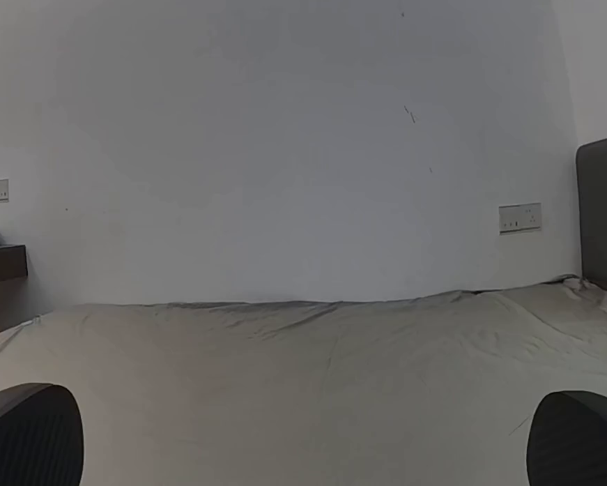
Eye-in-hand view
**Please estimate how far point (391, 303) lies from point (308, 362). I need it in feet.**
1.7

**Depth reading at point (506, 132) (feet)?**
4.2

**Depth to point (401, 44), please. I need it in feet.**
4.2

